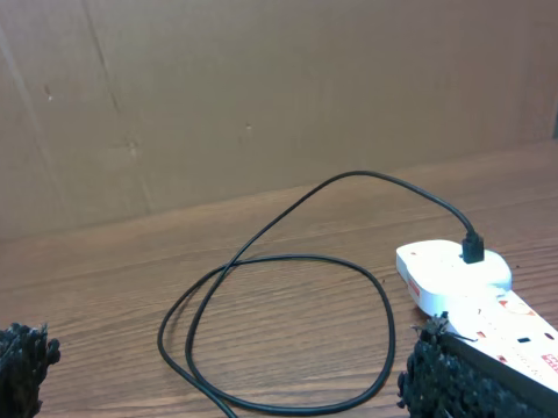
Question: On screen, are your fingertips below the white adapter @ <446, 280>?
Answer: Yes.

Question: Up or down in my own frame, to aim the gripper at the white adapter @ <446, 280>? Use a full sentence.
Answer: In the gripper's frame, pointing straight at the white adapter @ <446, 280> requires the gripper to move down.

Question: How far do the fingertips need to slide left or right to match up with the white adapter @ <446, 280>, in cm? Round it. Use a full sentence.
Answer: The lateral shift required before the jaws line up with the white adapter @ <446, 280> is 16 centimetres right.

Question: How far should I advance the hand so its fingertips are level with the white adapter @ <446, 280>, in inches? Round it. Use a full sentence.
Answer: Moving straight along its axis, the tool tip reaches the level of the white adapter @ <446, 280> after 7 inches.

